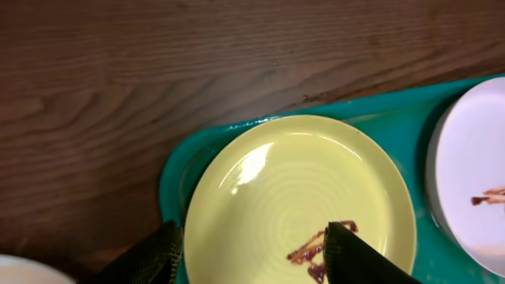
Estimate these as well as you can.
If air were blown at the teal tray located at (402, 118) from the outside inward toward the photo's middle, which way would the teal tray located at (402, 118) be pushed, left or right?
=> left
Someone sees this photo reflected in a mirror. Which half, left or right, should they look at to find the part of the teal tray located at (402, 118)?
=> left
